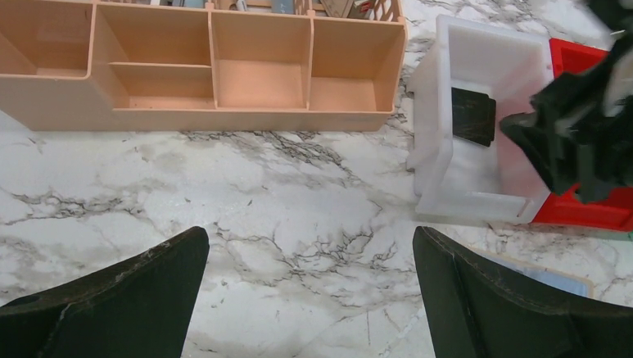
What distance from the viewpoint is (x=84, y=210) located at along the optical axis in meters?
0.307

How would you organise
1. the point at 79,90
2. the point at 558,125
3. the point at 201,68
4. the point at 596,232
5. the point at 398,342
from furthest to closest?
the point at 596,232, the point at 398,342, the point at 201,68, the point at 79,90, the point at 558,125

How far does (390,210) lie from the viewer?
351 mm

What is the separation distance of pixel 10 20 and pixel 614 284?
2.004ft

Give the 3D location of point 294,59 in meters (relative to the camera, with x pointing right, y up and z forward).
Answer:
(-0.021, 0.114, 0.342)

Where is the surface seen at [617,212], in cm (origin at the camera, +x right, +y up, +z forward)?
(30.2, -3.4, 34.0)

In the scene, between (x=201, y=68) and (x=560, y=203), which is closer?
(x=201, y=68)

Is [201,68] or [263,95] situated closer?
[201,68]

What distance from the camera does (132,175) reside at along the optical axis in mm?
321

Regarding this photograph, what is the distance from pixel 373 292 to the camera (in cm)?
32.6

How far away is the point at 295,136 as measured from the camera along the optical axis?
35.7 centimetres

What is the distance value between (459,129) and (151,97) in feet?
1.024

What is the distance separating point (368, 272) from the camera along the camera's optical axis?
33.1 cm

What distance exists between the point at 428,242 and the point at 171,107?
0.936 feet

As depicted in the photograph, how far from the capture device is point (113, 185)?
0.316m

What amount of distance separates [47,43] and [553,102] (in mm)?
379

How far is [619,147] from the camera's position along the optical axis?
7.07 inches
